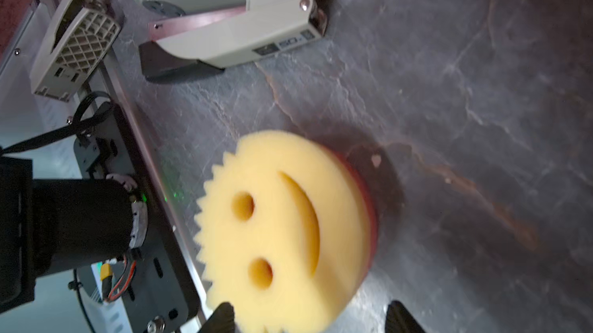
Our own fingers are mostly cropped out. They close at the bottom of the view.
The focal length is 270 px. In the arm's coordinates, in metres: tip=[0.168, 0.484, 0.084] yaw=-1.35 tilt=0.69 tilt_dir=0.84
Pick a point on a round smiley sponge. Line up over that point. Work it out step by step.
Round smiley sponge: at (285, 220)
Where the gripper would land: (335, 292)
Gap right in the image ≈ -0.026 m
Gap up in the image ≈ 0.029 m
Image right, in the arm's axes = (cos(yaw), sin(yaw)) = (cos(-1.35), sin(-1.35)) = (0.219, -0.976)
Image up, in the arm's axes = (-sin(yaw), cos(yaw)) = (0.976, 0.219)
Move = gap right · image right + gap up · image up = -0.026 · (0.219, -0.976) + 0.029 · (0.976, 0.219) = (0.023, 0.032) m
New position = tip + move = (0.168, 0.484) + (0.023, 0.032) = (0.191, 0.516) m
Distance to move = √(0.023² + 0.032²) = 0.039 m
Lined up before moving (within 0.02 m)? 0.039 ≥ 0.02, so no
